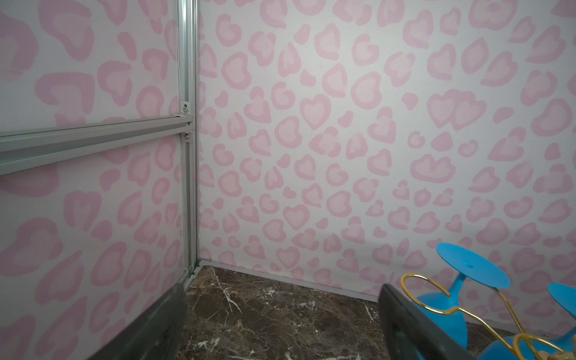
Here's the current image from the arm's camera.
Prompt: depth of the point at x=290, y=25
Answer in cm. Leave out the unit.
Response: 43.1

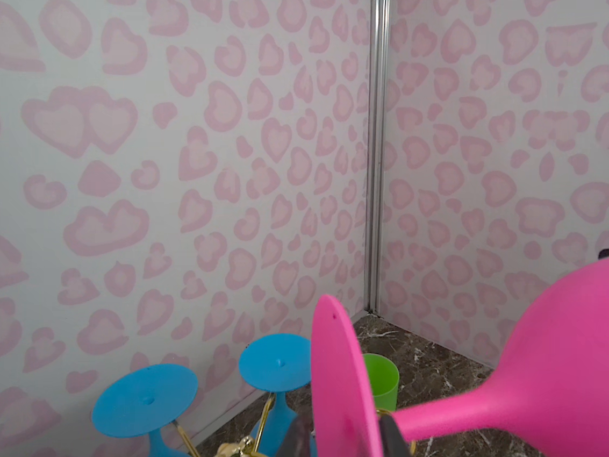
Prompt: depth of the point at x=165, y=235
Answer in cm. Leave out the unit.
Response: 57.0

